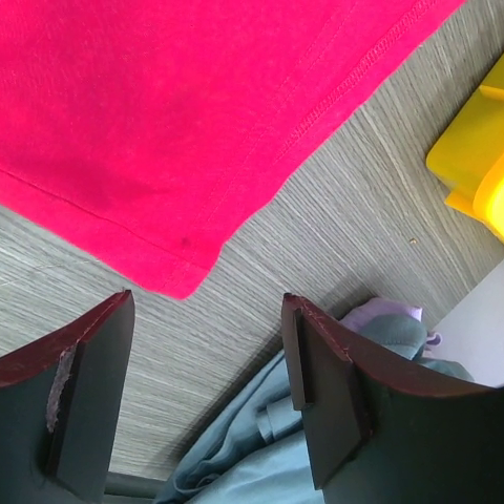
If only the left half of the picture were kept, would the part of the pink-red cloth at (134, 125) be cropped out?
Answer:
no
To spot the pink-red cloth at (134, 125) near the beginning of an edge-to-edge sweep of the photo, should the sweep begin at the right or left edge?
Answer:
left
